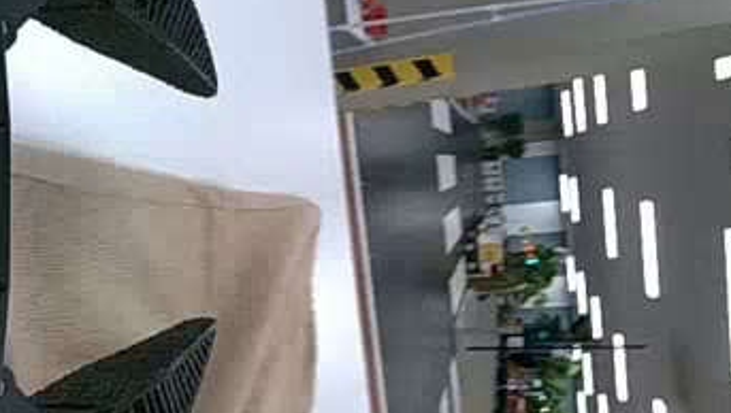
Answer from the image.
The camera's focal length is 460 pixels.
- I need to know: is the point at (x=301, y=26) nearer the camera than the point at (x=39, y=345) is?
- No.
- I need to know: is the point at (x=689, y=271) nearer the camera than the point at (x=708, y=3) is?
- No.
- I need to know: is the point at (x=395, y=79) nearer the camera than the point at (x=663, y=305) is?
- Yes.
- How much distance lies between the point at (x=395, y=79) and the point at (x=663, y=305), point to point?
- 5.1 m.
- Please report the distance between the lens and the point at (x=506, y=282).
- 8.5 m.
- Work out how far the point at (x=506, y=282) is from the point at (x=301, y=26).
- 8.5 m.
